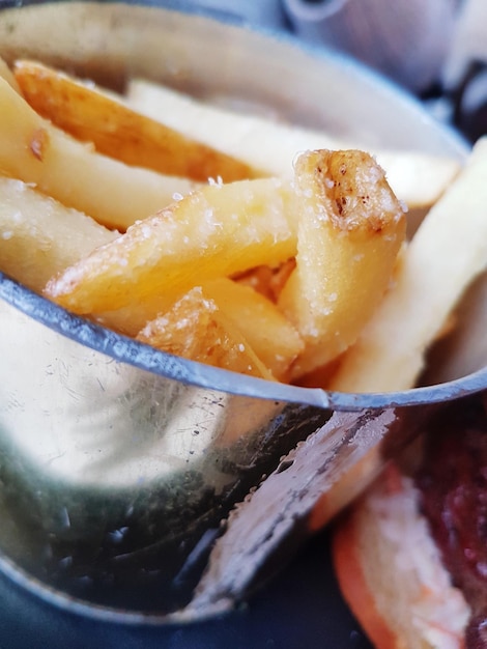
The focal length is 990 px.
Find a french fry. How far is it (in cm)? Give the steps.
Location: (285, 141)
Edge pixels: (126, 97), (447, 185)
Size in the image = √((447 - 126)² + (185 - 97)²) = 333 px
Real size ≈ 6.3 cm
Depth = focal length · real size / size in the image = 990 · 6.3 / 333 = 18.7 cm
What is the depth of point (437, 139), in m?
0.198
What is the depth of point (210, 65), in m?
0.210
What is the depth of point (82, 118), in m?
0.161
